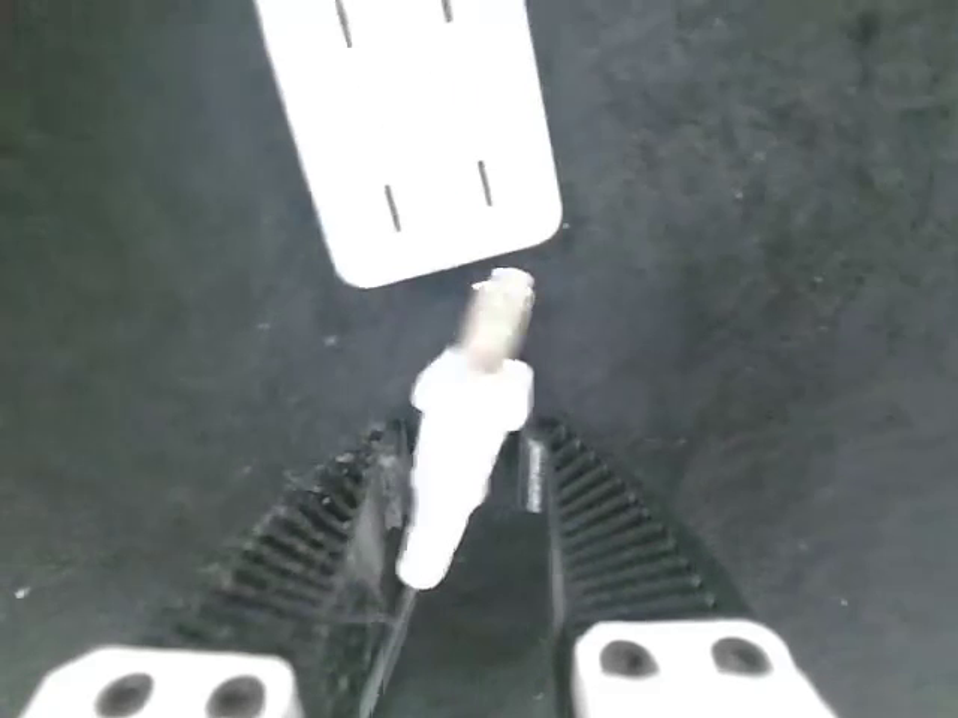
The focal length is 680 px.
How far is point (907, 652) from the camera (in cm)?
15.0
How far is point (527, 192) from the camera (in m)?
0.085
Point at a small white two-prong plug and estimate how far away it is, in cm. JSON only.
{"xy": [457, 450], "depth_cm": 10.8}
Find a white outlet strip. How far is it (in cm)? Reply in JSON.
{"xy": [412, 136], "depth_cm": 8.1}
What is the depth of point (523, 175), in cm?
8.5
